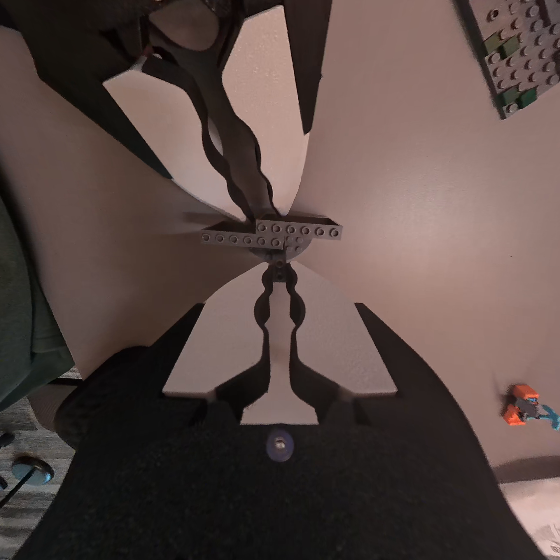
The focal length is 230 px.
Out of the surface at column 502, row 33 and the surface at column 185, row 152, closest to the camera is the surface at column 185, row 152.
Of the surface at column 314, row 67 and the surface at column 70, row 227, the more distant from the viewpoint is the surface at column 70, row 227.
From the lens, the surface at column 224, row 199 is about 12.9 centimetres away.
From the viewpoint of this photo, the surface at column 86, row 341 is 24.1 centimetres away.
